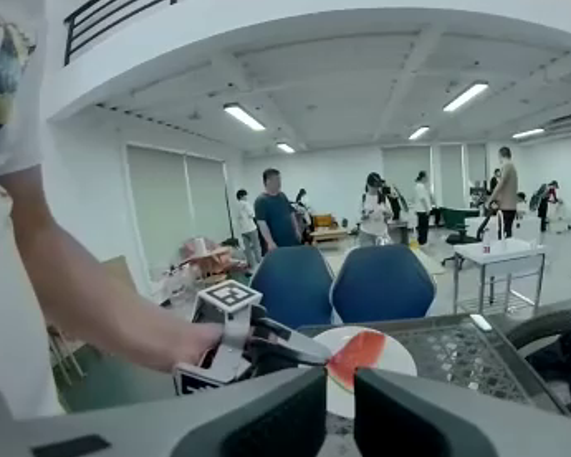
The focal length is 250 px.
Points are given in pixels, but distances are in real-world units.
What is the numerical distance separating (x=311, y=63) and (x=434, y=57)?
1433 mm

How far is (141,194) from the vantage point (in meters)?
3.800

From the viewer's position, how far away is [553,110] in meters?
3.039

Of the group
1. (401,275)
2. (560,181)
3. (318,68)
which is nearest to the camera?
(401,275)

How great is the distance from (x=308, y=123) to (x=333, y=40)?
8.287 feet

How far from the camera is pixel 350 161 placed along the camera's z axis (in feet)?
15.762

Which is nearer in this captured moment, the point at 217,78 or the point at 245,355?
the point at 245,355

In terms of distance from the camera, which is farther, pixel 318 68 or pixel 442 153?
pixel 442 153

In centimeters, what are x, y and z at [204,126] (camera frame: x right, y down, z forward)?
(-154.3, -188.1, 462.7)

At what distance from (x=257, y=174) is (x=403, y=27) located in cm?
392.0

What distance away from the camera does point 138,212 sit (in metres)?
3.717

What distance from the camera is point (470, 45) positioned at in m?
1.914

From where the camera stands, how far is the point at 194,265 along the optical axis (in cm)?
434.1

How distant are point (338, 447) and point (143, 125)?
4546 mm

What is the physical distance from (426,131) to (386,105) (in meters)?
1.135

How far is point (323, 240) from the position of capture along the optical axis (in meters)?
4.998

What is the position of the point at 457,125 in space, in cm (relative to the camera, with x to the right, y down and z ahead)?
(332.8, -219.5, 412.0)

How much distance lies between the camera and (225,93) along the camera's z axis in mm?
3305

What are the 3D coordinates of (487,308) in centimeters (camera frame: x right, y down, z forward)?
(178.0, 70.9, 169.9)

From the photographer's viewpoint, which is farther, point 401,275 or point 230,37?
point 230,37

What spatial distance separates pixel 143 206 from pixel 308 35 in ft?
10.687

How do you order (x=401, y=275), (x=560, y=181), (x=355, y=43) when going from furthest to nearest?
(x=560, y=181)
(x=355, y=43)
(x=401, y=275)

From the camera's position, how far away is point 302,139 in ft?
15.687
